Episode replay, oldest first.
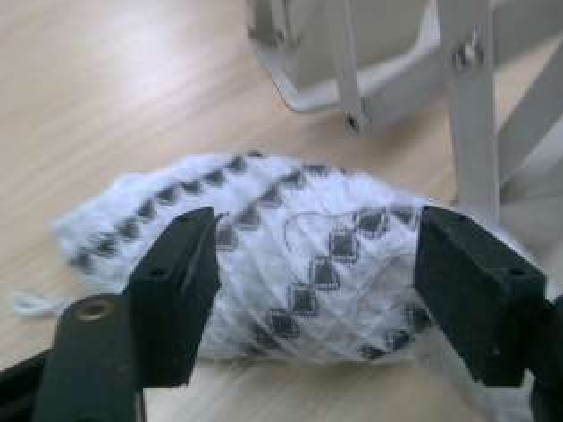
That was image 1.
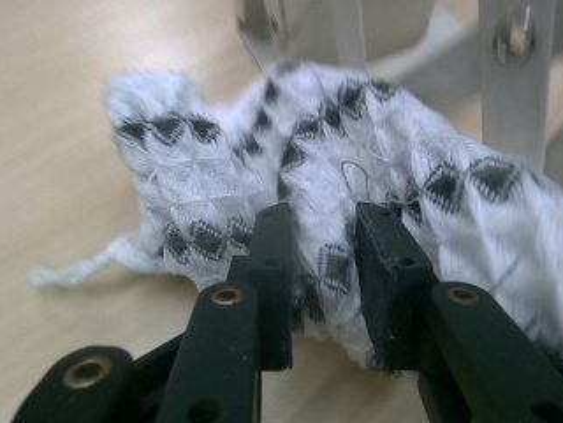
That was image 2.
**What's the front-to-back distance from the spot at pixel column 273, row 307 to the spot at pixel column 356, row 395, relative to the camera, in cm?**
5.3

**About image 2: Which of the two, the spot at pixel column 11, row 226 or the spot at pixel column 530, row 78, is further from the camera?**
spot at pixel column 11, row 226

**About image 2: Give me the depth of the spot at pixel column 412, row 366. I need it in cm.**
8.0

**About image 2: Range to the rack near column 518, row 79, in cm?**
8.0

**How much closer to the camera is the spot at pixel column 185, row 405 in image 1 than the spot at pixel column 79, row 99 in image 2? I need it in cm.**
5.3

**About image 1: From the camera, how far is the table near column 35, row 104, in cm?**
22.7

